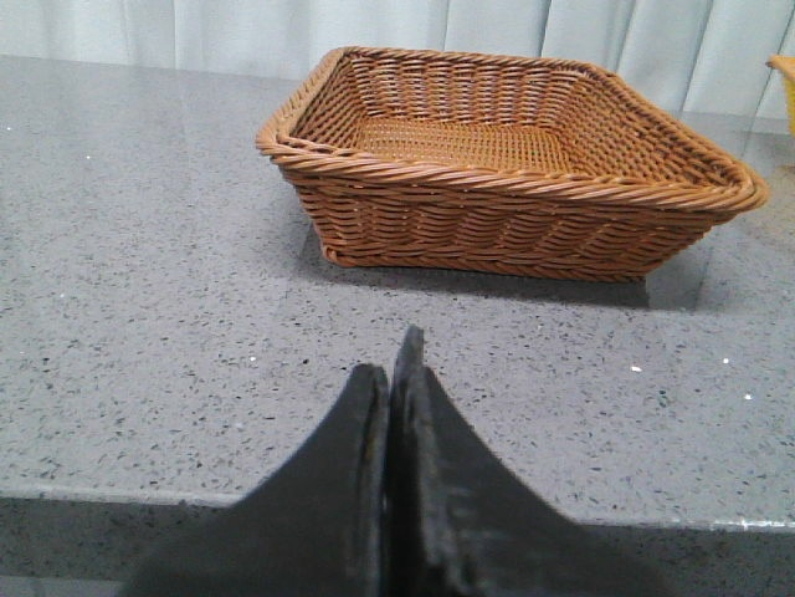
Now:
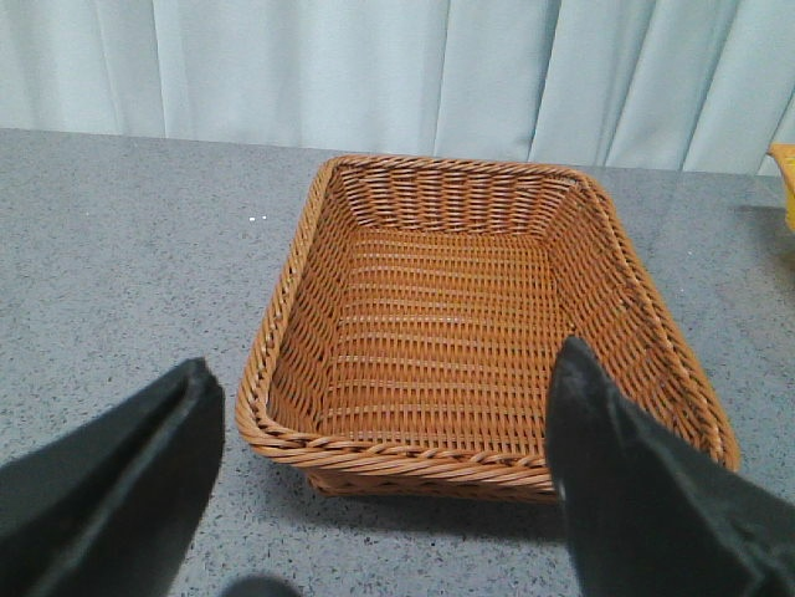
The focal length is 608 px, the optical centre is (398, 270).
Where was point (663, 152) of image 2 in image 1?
[664, 92]
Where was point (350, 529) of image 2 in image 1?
[370, 286]
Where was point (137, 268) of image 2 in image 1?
[148, 135]
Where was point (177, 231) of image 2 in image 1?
[187, 118]
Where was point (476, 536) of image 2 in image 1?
[498, 296]
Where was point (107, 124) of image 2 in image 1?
[119, 55]
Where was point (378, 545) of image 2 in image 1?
[398, 297]
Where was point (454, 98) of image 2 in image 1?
[460, 31]
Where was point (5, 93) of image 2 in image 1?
[22, 21]
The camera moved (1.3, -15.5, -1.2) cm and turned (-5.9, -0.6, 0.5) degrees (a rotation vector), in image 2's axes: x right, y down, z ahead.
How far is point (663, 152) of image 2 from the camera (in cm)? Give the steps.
Same point in image 1: (664, 92)
Lens distortion: small
Corrected for the turn = (664, 92) rotated by (5.9, 0.6, -0.5) degrees = (680, 18)
Shift in y = 18 - 152 = -134 px
Pixels from centre = 18 - 270 = -252 px
Depth = (focal length · move down - pixels from centre · move ahead) / shift = (608 · (-15.5) - (-252) · (-1.2)) / (-134) = (-9424 - 302.4) / (-134) = -9726.4 / (-134) = 72.6 cm
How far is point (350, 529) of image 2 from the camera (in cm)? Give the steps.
Same point in image 1: (370, 286)
Lens distortion: small
Corrected for the turn = (370, 286) rotated by (5.9, 0.6, -0.5) degrees = (376, 224)
Shift in y = 224 - 529 = -305 px
Pixels from centre = 224 - 270 = -46 px
Depth = (focal length · move down - pixels from centre · move ahead) / shift = (608 · (-15.5) - (-46) · (-1.2)) / (-305) = (-9424 - 55.2) / (-305) = -9479.2 / (-305) = 31.1 cm
